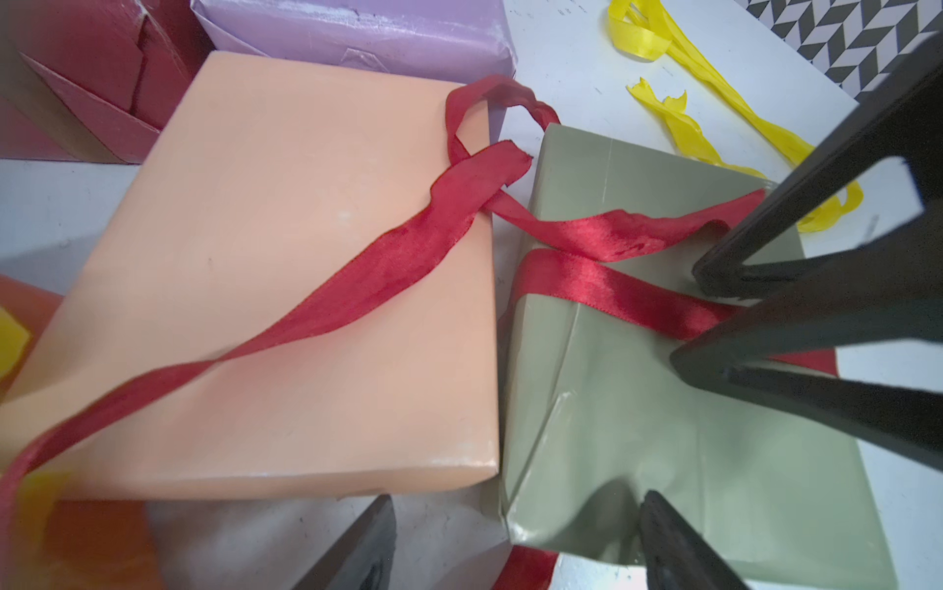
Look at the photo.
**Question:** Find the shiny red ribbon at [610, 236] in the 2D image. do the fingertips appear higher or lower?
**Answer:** lower

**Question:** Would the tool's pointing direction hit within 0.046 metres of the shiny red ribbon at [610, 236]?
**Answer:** no

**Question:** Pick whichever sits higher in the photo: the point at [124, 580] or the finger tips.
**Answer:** the finger tips

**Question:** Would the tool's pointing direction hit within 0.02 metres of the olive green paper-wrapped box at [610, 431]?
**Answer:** no

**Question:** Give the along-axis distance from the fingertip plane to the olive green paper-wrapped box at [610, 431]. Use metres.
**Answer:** 0.019 metres

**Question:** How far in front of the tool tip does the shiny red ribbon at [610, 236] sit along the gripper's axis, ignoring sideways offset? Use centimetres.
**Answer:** 6.7 centimetres

